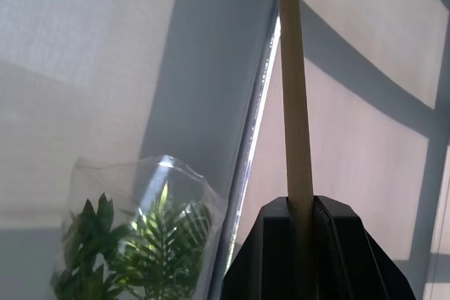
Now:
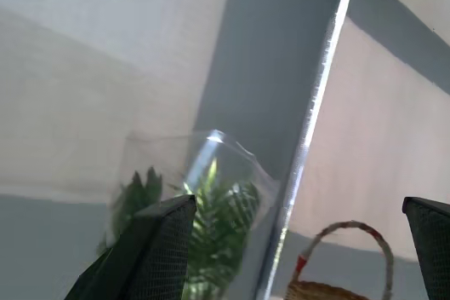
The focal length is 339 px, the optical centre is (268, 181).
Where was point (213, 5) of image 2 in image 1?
[154, 30]
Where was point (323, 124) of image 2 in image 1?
[265, 140]
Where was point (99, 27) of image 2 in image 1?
[35, 52]
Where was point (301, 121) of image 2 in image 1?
[244, 138]
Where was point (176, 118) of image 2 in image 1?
[121, 141]
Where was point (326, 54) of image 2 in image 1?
[264, 74]
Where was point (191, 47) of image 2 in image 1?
[133, 70]
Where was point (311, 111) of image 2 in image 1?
[252, 129]
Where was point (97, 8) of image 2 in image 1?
[32, 33]
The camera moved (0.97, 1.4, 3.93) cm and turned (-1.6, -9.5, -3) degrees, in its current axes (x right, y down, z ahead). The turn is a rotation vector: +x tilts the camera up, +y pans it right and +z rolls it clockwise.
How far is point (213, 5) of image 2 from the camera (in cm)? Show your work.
Same point in image 1: (154, 30)
Lens distortion: small
With the camera's turn undone = (154, 30) rotated by (1.6, 9.5, 3) degrees = (221, 20)
Disparity in y = 20 - 5 = 15 px
Pixels from centre = 20 - 181 = -161 px
Depth = (focal length * move down - pixels from centre * move ahead) / disparity = (339 * 1.4 - (-161) * 3.93) / 15 = (474.6 - (-632.73)) / 15 = 1107.33 / 15 = 73.8 cm
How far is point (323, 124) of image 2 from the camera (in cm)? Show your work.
Same point in image 1: (265, 140)
Lens distortion: small
With the camera's turn undone = (265, 140) rotated by (1.6, 9.5, 3) degrees = (324, 131)
Disparity in y = 131 - 124 = 7 px, too small to triangulate
Estimated depth: about 93.1 cm
